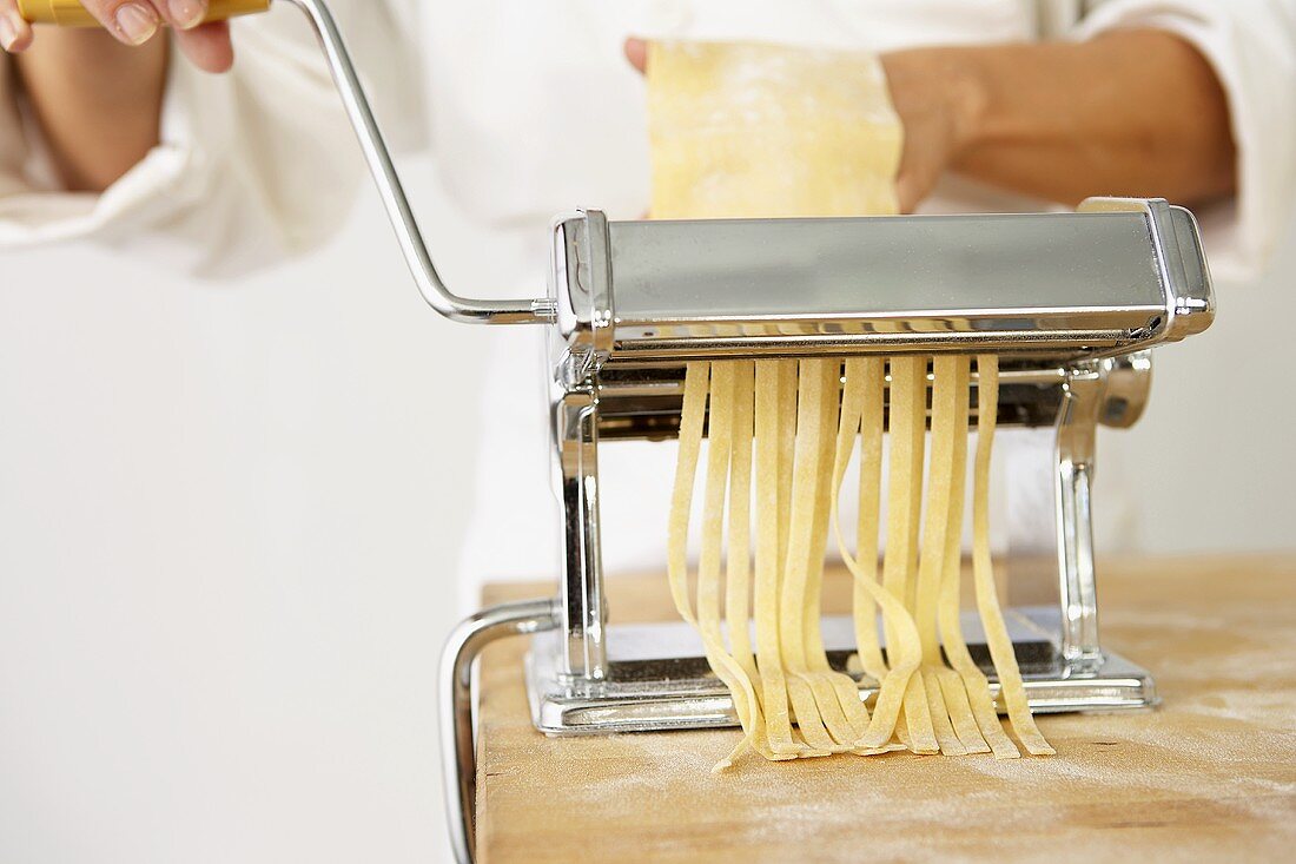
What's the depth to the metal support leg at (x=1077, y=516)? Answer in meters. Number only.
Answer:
0.621
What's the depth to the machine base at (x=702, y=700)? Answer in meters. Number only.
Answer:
0.581
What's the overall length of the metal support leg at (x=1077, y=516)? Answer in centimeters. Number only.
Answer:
9.6
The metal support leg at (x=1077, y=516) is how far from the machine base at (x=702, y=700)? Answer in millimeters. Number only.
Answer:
141
